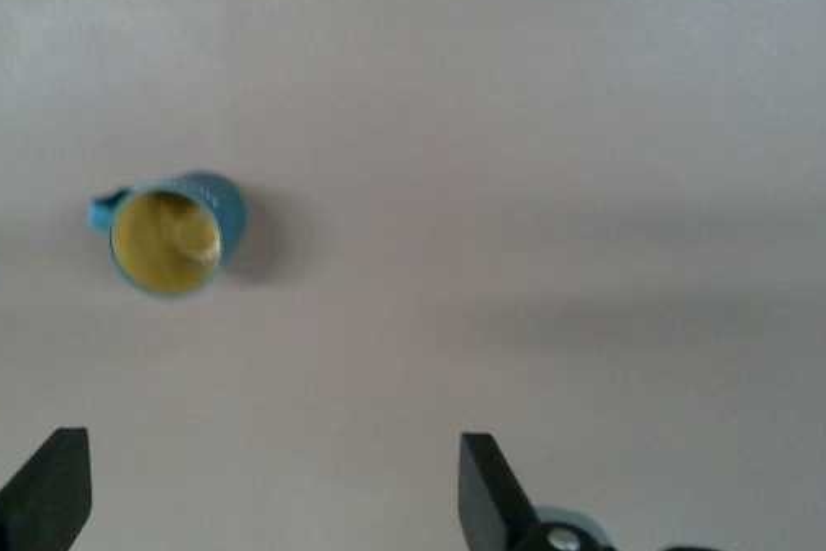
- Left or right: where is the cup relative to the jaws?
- Left, judging by the image.
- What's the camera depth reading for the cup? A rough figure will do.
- About 53 cm from the camera.
